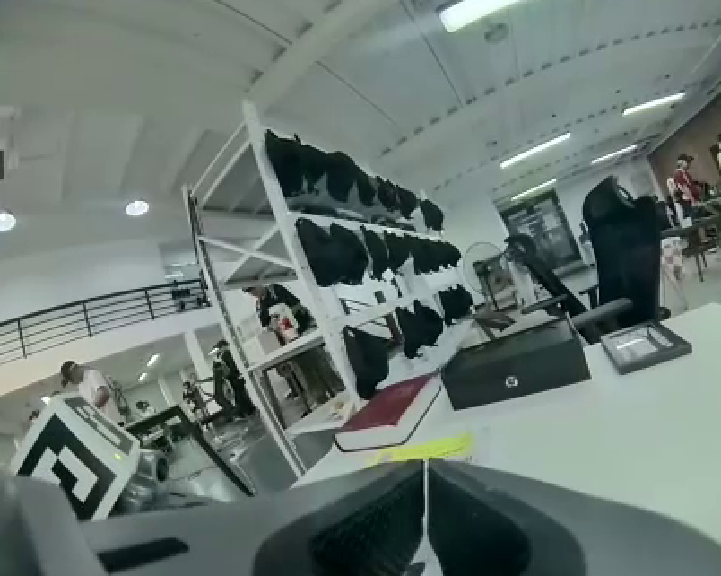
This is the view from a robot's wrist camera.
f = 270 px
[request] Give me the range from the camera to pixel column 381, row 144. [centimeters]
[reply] Approximately 311.0 cm.
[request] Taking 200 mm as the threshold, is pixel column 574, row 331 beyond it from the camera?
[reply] Yes
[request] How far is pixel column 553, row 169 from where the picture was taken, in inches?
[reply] Maybe 155.5 in.
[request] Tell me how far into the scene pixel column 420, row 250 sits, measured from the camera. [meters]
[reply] Pixel column 420, row 250 sits about 1.690 m away.
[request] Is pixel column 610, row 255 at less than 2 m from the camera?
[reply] Yes
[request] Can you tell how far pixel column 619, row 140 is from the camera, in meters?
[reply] 3.278 m from the camera.
